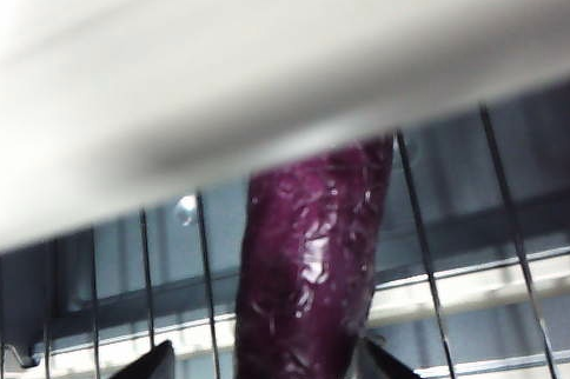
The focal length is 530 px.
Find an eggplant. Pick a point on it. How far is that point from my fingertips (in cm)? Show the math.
Where the fingertips would meet: at (269, 352), depth: about 13.4 cm
Eggplant: at (316, 207), depth: about 11.2 cm
Ahead = object depth - fingertip depth = 11.2 - 13.4 = -2.2 cm
Right of the fingertips: about 1.0 cm
Down from the fingertips: about -3.5 cm
Distance = sqrt(ahead^2 + right^2 + down^2) = sqrt((-2.2)^2 + 1.0^2 + (-3.5)^2) = 4.3 cm
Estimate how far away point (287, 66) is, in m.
0.075
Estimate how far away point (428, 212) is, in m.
0.191
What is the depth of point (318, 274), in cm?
11.4
